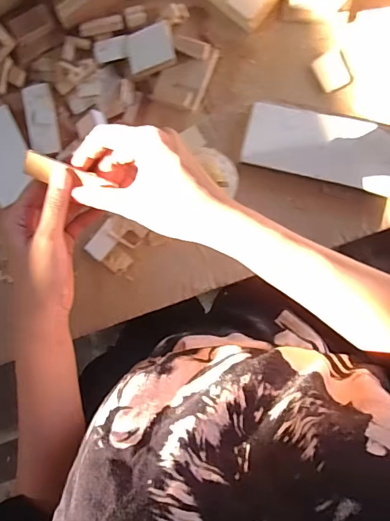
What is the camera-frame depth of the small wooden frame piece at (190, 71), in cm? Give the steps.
Opposite edges: (197, 39), (172, 106)
Actual size parallel to the image plane ≈ 8.2 cm
Apparent size = √((197 − 172)² + (106 − 39)²) = 72 px
Focal length ≈ 440 px
Distance from the camera = focal length × actual size / apparent size = 440 × 8.2 / 72 = 50.1 cm
